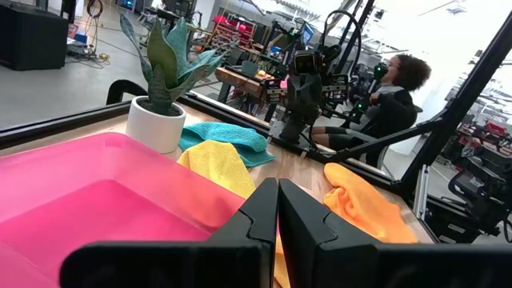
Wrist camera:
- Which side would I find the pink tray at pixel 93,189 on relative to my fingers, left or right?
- I'd say left.
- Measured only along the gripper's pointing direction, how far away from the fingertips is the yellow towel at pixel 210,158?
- It's 263 mm.
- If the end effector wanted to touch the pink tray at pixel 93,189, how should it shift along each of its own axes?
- Move the gripper 224 mm left, 110 mm down and 197 mm forward.
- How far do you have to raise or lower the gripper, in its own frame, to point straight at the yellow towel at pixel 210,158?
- The gripper should go 95 mm down.
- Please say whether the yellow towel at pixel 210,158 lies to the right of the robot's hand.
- Nope.
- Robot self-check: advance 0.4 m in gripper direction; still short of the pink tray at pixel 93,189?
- Nope.
